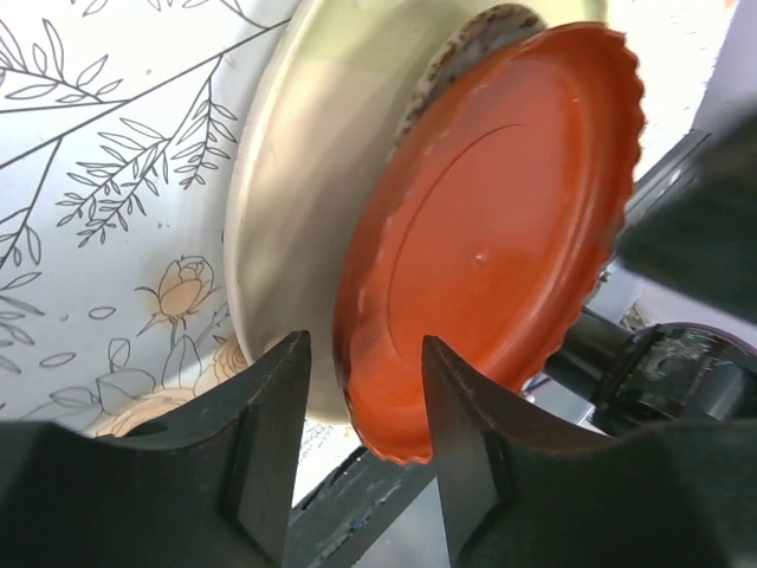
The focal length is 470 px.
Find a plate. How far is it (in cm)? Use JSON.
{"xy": [492, 218], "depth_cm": 19.3}
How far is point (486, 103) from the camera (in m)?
0.150
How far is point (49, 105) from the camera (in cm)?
9.0
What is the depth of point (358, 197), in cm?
15.1
